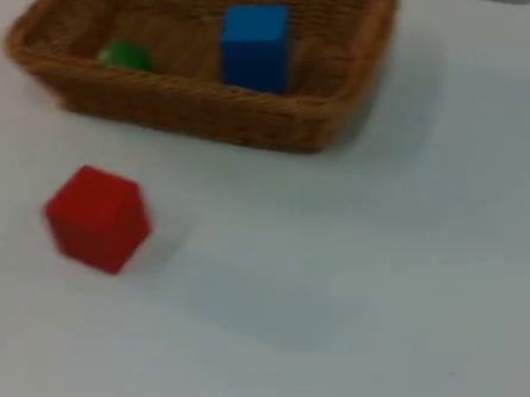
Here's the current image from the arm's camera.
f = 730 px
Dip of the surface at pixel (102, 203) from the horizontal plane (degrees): 0 degrees
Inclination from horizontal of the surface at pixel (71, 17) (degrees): 78 degrees
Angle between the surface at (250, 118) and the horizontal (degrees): 69 degrees
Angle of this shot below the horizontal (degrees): 45 degrees
